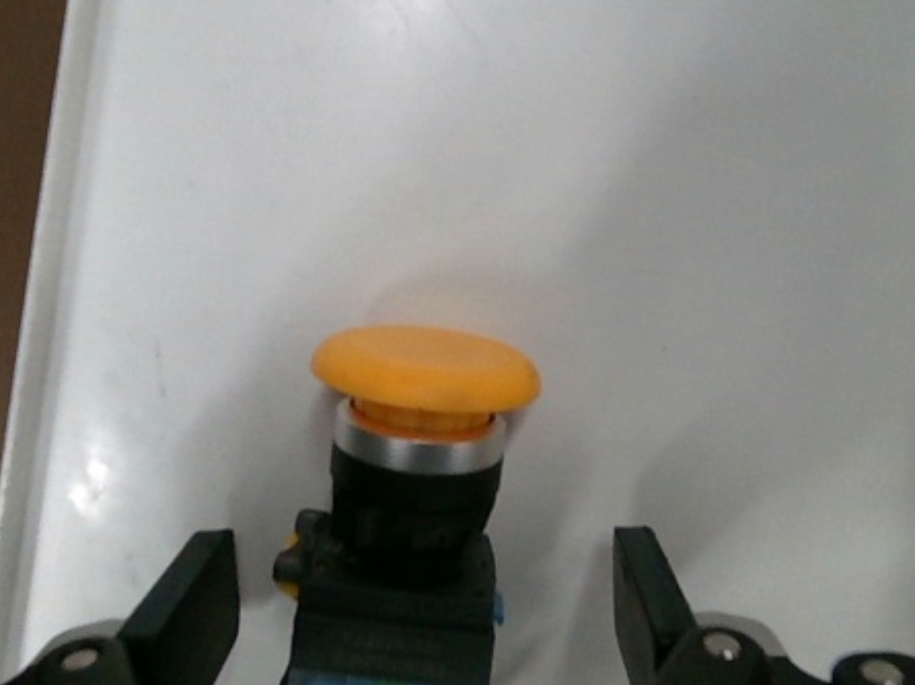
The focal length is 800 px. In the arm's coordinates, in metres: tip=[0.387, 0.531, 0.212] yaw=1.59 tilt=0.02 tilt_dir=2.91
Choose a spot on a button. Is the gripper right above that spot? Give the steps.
Button: at (416, 488)
Going straight down, the gripper lands at: (423, 554)
Gap right in the image: about 0.002 m
Gap up in the image: about 0.028 m
Image right, in the arm's axes = (cos(yaw), sin(yaw)) = (cos(1.59), sin(1.59)) = (-0.019, 1.000)
Image up, in the arm's axes = (-sin(yaw), cos(yaw)) = (-1.000, -0.019)
Move = gap right * image right + gap up * image up = 0.002 * (-0.019, 1.000) + 0.028 * (-1.000, -0.019) = (-0.028, 0.001) m
Goal = tip + move = (0.387, 0.531) + (-0.028, 0.001) = (0.359, 0.532) m
Distance to move = sqrt((-0.028)^2 + 0.001^2) = 0.028 m
Lined up (within 0.02 m)? 0.028 >= 0.02, so no
